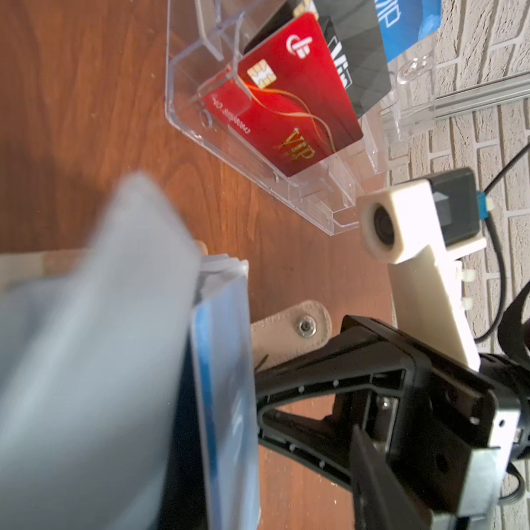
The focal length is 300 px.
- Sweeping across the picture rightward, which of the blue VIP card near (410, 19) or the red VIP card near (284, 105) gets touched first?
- the red VIP card
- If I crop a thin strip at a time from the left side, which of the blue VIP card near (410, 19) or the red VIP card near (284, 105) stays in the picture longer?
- the blue VIP card
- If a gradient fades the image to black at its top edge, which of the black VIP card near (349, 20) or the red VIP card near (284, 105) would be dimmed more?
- the black VIP card
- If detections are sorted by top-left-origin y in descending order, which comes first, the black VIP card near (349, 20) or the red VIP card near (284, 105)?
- the red VIP card
